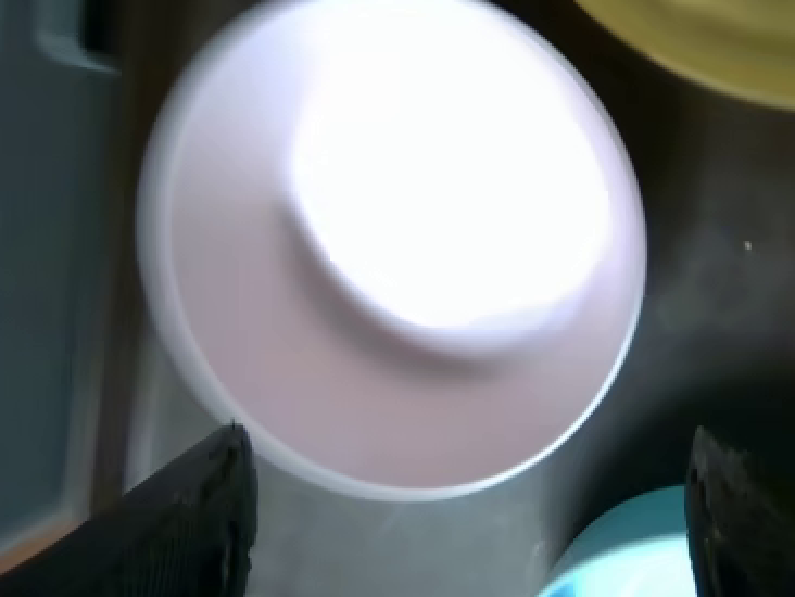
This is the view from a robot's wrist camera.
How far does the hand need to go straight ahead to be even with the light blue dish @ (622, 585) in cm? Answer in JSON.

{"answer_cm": 7.5}

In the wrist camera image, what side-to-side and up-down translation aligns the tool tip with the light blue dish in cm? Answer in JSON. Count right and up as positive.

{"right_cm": 4.7, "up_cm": -11.2}

